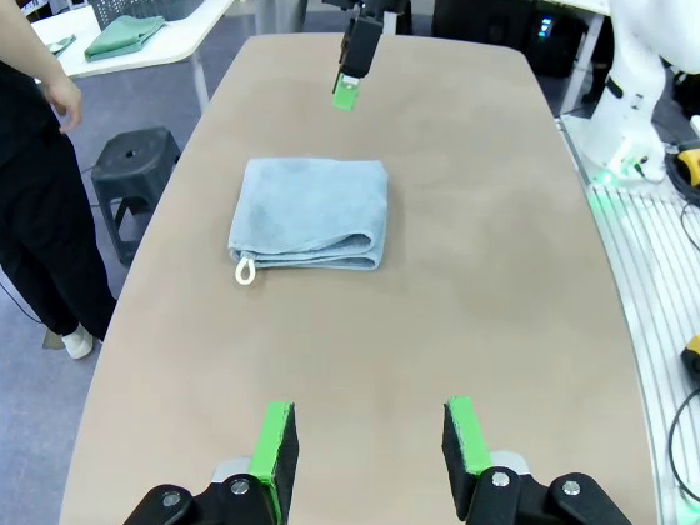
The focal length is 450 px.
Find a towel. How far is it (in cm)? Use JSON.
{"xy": [309, 211], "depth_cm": 55.3}
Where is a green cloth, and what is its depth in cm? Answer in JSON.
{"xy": [125, 36], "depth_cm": 83.2}
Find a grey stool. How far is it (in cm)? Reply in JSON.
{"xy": [130, 174], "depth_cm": 126.9}
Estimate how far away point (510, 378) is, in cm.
44.2
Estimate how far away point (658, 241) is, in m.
0.750
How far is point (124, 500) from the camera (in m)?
0.356
